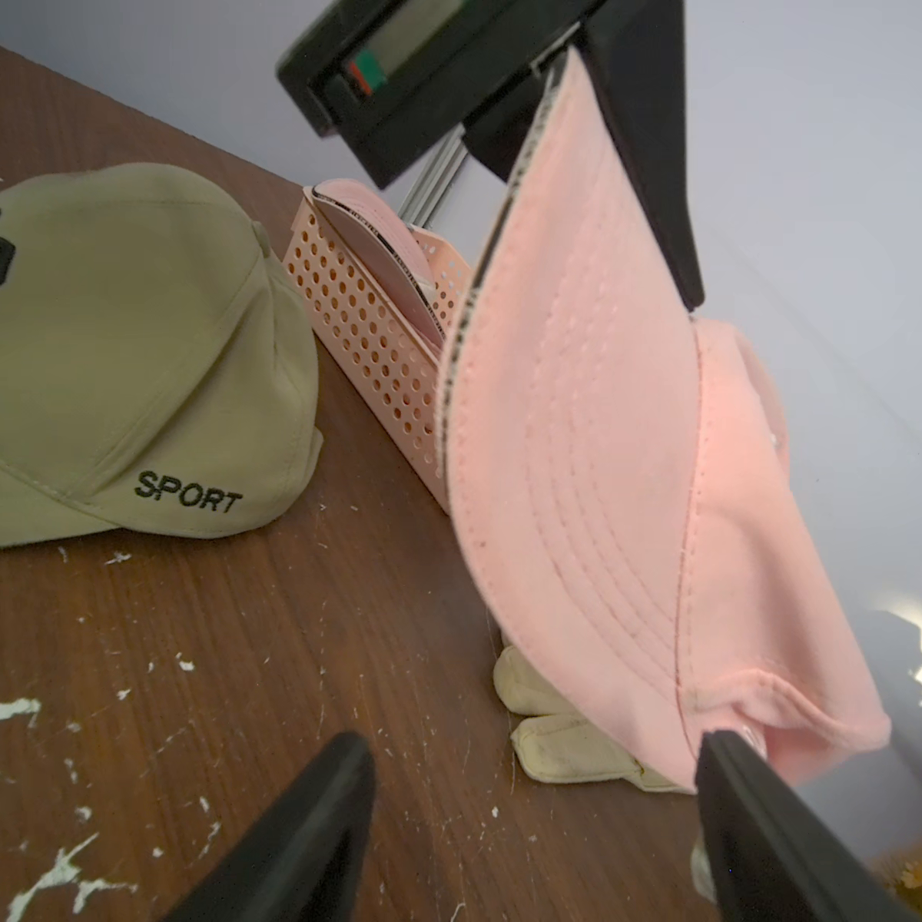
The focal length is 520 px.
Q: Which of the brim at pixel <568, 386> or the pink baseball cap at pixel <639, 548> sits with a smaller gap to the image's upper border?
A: The brim
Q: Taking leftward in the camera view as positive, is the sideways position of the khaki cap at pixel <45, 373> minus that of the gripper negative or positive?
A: Positive
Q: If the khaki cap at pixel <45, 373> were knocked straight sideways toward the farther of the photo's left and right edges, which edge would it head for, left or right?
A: Right
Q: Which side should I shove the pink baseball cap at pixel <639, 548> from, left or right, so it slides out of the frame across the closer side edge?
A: Left
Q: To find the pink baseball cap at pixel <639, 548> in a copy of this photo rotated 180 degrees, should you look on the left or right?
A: Left
